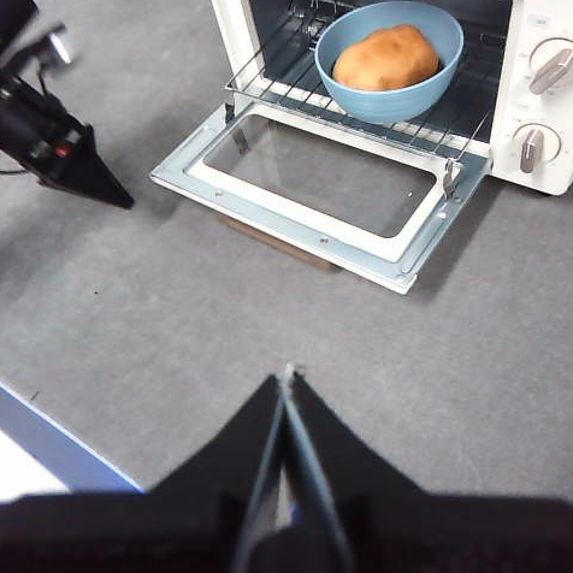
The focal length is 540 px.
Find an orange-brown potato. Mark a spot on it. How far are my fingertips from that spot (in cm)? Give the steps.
Where the fingertips would meet: at (286, 386), depth ≈ 13.4 cm
Orange-brown potato: at (395, 58), depth ≈ 43.4 cm
Forward = object depth − fingertip depth = 43.4 − 13.4 = 30.0 cm
Right of the fingertips ≈ 8.7 cm
Down from the fingertips ≈ -20.5 cm
Straight-line distance = √(forward² + right² + down²) = √(30.0² + 8.7² + (-20.5)²) = 37.4 cm
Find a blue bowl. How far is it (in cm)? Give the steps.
Pixel: (390, 106)
Edges: (325, 87), (462, 32)
Apparent size = √((462 − 325)² + (87 − 32)²) = 148 px
True size ≈ 11.5 cm
Distance from the camera = focal length × true size ÷ apparent size = 540 × 11.5 ÷ 148 = 42.0 cm
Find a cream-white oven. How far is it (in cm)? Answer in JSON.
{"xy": [366, 196], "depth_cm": 54.7}
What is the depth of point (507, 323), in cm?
44.5
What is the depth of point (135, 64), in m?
0.735
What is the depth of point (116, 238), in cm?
56.9
